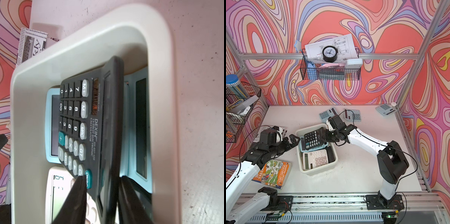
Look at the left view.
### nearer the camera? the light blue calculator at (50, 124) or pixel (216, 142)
pixel (216, 142)

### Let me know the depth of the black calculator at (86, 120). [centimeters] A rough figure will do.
12

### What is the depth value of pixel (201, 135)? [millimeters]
177

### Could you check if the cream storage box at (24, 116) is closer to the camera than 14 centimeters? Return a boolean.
False

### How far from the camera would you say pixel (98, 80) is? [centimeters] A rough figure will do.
10

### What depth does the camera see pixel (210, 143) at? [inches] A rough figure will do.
7

